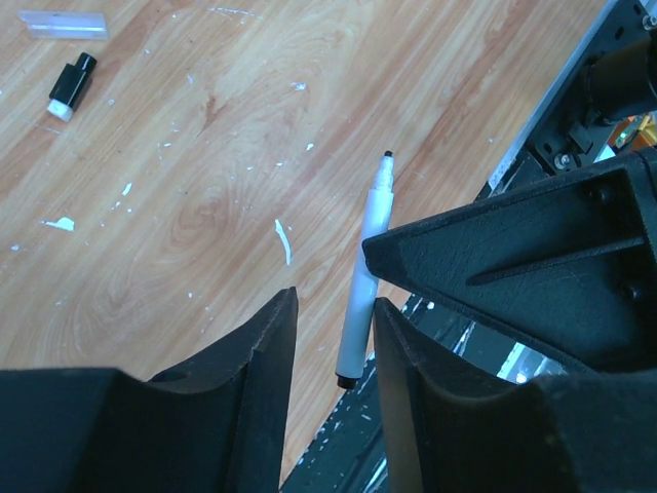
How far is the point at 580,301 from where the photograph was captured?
12.3 centimetres

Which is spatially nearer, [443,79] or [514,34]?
[443,79]

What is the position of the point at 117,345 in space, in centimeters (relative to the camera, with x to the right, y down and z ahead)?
(-13.9, 6.1, 25.5)

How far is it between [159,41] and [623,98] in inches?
14.64

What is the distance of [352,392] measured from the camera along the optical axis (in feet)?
1.029

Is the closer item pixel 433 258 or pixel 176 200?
pixel 433 258

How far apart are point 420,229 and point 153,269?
0.197m

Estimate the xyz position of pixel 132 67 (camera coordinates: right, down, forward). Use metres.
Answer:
(-0.127, -0.115, 0.249)

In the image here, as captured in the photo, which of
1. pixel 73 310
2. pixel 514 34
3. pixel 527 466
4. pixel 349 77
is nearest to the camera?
pixel 527 466

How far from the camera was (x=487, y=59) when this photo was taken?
13.43 inches

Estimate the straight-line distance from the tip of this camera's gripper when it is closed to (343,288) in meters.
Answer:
0.158

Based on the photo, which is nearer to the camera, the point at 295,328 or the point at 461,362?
the point at 461,362

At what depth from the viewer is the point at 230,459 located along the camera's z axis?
0.209 ft

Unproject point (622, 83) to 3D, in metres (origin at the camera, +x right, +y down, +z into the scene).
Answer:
(0.245, -0.142, 0.337)

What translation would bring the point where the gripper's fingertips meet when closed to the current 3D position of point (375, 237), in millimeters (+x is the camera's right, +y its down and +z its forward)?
(14, -23, -17)

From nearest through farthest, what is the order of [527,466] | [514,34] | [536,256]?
1. [527,466]
2. [536,256]
3. [514,34]

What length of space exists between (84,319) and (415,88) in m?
0.288

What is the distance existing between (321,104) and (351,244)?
0.348 feet

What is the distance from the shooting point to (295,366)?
11.68 inches

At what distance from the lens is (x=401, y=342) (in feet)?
0.310

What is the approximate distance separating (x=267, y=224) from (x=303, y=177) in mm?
43

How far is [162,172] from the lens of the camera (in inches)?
10.18

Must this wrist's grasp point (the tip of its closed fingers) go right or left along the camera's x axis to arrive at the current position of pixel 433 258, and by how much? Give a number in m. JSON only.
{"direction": "right", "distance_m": 0.032}

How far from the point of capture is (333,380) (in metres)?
0.308

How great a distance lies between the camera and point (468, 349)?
345 millimetres

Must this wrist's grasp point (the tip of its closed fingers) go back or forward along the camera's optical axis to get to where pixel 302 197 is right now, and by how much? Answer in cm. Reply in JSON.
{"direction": "forward", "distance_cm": 14.2}

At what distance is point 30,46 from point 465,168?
1.023 ft
